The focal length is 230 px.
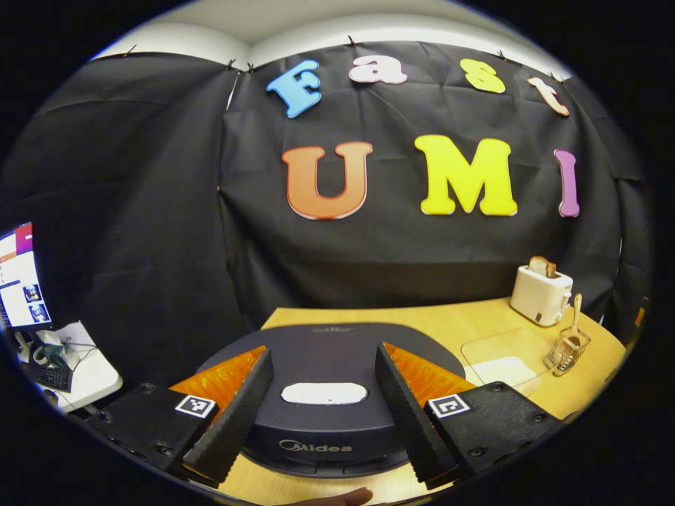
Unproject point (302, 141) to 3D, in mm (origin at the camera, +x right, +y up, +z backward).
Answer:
(-116, 436, -673)

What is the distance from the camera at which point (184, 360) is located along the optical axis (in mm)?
624

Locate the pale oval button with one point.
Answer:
(325,392)

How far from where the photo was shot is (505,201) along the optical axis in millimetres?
530

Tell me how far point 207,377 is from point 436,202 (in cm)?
68.3

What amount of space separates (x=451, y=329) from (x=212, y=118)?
117.4cm

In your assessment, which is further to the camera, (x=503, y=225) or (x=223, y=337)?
(x=223, y=337)

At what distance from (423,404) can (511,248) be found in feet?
2.38

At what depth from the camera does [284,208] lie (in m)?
0.70

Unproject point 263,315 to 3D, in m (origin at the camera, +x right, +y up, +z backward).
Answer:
(-0.280, -0.268, -0.782)

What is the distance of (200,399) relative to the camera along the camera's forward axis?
5.8cm

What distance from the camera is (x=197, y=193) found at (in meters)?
0.65

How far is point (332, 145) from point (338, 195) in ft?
0.66

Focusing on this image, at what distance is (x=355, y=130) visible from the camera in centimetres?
63.5

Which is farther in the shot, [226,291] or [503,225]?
[226,291]

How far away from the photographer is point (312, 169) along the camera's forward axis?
67.9 cm

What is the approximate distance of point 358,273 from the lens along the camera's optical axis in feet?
2.28
